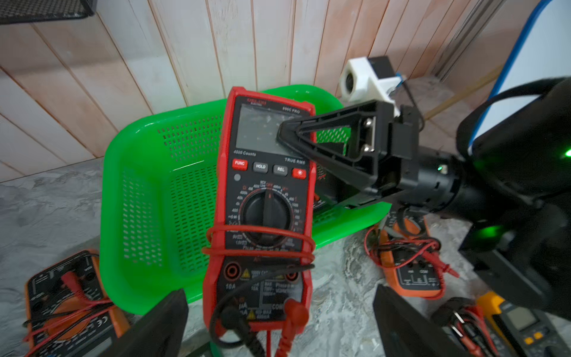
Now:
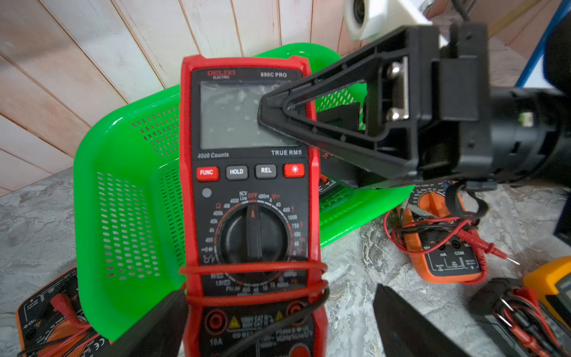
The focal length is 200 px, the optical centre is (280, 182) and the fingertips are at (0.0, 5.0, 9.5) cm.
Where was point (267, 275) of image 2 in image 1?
[274, 241]
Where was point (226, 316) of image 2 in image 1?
[240, 268]
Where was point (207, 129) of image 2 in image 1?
[242, 135]
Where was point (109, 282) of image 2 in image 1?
[124, 262]
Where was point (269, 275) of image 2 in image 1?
[275, 242]
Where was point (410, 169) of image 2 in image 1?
[372, 183]
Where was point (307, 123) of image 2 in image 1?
[311, 144]
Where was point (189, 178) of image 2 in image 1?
[226, 165]
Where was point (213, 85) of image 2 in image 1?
[250, 107]
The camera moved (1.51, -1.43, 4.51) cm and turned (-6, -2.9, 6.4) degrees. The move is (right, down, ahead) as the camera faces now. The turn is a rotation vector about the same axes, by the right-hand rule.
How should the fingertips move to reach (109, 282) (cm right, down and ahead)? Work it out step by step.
Same point in image 1: (124, 262)
Lens distortion: small
Without the rotation = (124, 262) rotated by (6, 2.9, -6.4) degrees = (153, 251)
Parallax in x = 153 - 109 = 44 px
Pixels from centre = 153 - 280 = -127 px
Depth = (focal length * move right - pixels from centre * move ahead) / parallax = (200 * 1.51 - (-127) * 4.51) / 44 = (302 - (-572.77)) / 44 = 874.77 / 44 = 19.9 cm
Right of the camera ~ -17.1 cm
Down from the camera ~ 9.3 cm
Offset = (right, down, depth) - fingertips = (-17.1, 9.3, 19.9) - (0.0, 5.0, 9.5) = (-17.1, 4.3, 10.4) cm
Is that point where the fingertips would close? no
